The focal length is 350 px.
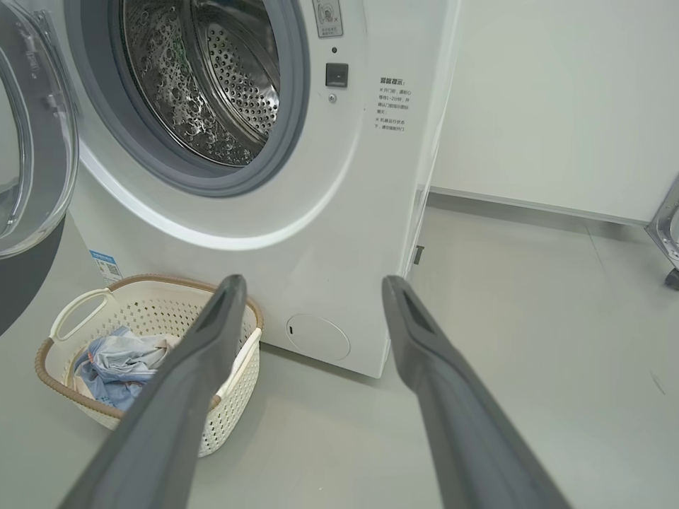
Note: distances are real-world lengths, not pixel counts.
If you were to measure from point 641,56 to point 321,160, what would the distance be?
791 millimetres

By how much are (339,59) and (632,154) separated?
0.856 meters

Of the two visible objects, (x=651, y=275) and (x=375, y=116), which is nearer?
(x=375, y=116)

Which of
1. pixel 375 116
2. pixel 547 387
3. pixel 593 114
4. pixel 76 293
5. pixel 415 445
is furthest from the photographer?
pixel 593 114

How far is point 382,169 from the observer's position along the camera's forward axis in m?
0.369

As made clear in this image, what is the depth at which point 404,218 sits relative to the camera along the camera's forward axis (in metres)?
0.390

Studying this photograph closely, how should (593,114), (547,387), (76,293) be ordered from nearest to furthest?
(547,387) → (76,293) → (593,114)

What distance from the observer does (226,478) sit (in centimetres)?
43.6

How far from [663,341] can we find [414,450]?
22.34 inches

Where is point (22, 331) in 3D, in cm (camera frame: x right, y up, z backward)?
(-64.8, -15.5, -61.8)

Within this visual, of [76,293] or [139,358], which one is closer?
[139,358]

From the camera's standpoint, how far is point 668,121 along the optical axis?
816 mm

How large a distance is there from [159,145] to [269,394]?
42.2 centimetres

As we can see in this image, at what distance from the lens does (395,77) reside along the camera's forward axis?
0.324 metres

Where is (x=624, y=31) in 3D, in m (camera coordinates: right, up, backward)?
(0.571, 0.447, -0.755)

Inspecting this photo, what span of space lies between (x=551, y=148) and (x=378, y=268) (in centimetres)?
71.5

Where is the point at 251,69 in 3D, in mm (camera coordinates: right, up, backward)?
(-183, 381, -719)

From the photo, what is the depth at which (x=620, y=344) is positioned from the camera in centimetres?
68.6

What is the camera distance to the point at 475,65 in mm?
855

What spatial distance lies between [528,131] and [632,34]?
0.247 meters

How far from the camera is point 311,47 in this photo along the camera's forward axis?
347 mm

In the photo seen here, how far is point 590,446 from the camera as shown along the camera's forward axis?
0.515m

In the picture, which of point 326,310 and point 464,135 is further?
point 464,135
